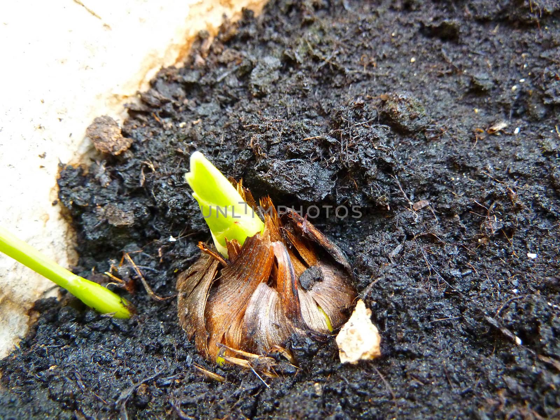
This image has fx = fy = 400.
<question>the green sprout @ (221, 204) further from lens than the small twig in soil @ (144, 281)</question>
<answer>no</answer>
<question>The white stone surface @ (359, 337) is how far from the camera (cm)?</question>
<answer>The white stone surface @ (359, 337) sits about 9.3 cm away.</answer>
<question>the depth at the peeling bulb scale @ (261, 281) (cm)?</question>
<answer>About 10.5 cm.</answer>
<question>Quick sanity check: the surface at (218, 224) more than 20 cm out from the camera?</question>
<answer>no</answer>
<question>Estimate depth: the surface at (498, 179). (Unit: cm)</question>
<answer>Estimated at 11.4 cm.</answer>
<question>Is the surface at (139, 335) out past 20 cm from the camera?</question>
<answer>no</answer>
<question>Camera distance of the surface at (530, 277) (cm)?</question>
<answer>Maybe 9.8 cm.</answer>
